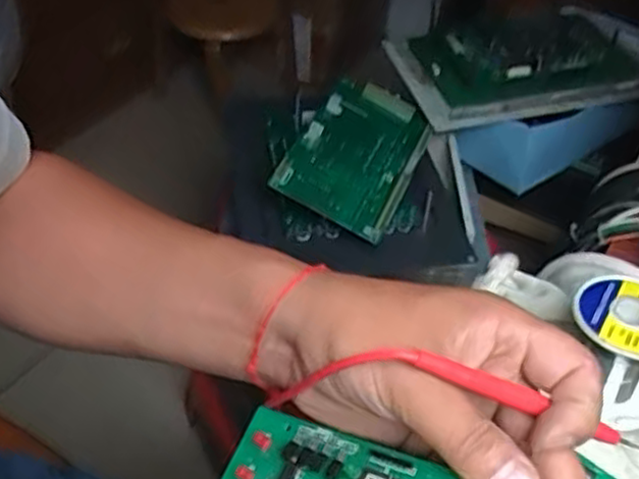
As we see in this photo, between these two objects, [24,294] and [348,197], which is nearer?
[24,294]

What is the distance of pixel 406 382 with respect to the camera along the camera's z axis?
0.268m

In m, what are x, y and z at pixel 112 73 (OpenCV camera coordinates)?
(-0.432, -0.347, 1.515)

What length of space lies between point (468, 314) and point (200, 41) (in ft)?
4.395

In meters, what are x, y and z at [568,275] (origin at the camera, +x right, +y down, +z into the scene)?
(0.184, 0.027, 0.526)

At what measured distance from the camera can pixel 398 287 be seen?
0.981 ft

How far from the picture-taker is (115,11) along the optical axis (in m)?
1.468

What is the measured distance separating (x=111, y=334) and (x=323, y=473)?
0.414 feet

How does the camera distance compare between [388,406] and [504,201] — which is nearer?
[388,406]

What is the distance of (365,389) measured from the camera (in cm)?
27.8

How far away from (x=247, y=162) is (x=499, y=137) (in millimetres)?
886

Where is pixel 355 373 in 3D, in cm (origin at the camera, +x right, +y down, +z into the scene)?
(1.4, 5.2, 27.6)

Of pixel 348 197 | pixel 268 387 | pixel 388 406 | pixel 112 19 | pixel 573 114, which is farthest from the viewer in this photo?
pixel 112 19

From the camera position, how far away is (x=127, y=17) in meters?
1.487

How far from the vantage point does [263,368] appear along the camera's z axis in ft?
1.062

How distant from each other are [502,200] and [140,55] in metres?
0.913

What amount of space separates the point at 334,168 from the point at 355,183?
1.04 inches

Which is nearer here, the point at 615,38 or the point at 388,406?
the point at 388,406

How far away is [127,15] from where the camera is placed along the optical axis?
1.485 metres

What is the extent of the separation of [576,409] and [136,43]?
140.6cm

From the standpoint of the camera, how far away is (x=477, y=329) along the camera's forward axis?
28.6 centimetres

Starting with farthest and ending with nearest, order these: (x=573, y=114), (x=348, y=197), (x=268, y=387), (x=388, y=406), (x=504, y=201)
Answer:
(x=504, y=201) → (x=573, y=114) → (x=348, y=197) → (x=268, y=387) → (x=388, y=406)

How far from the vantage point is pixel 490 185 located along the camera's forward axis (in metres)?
0.913
